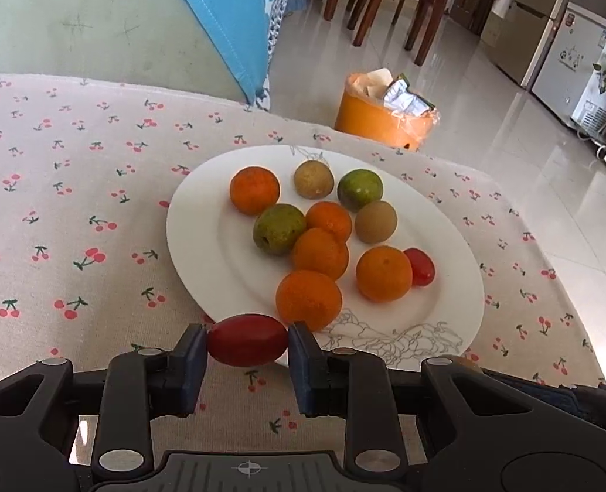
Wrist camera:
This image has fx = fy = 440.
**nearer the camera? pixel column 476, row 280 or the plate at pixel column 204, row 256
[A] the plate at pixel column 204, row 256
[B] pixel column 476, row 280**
A

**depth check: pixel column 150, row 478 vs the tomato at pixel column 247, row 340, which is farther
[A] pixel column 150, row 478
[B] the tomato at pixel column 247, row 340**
B

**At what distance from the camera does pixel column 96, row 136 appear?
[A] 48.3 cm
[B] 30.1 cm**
B

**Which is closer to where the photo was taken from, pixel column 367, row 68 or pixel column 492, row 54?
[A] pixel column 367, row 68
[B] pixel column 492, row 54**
A

